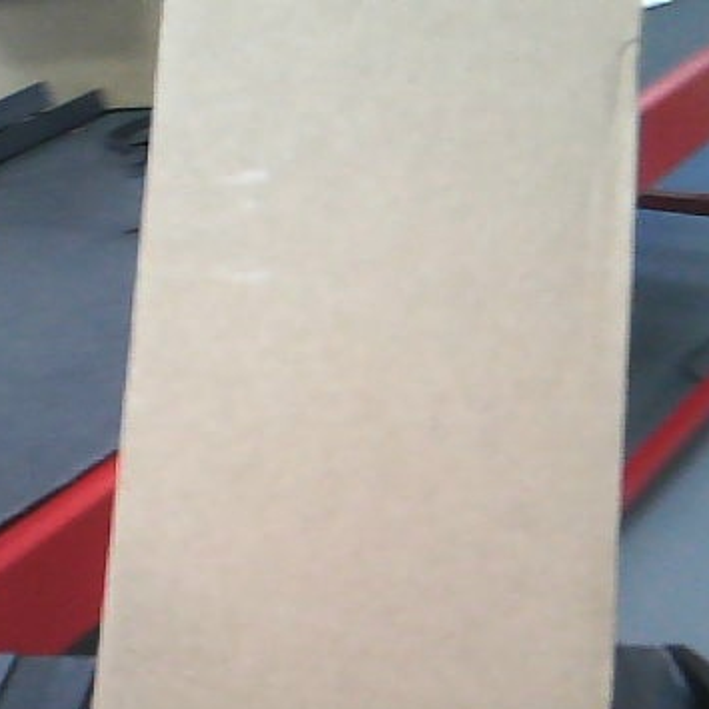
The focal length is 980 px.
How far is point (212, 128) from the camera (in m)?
0.10
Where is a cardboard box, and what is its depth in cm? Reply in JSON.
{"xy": [366, 502], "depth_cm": 9.0}
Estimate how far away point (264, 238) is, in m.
0.10
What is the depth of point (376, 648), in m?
0.09
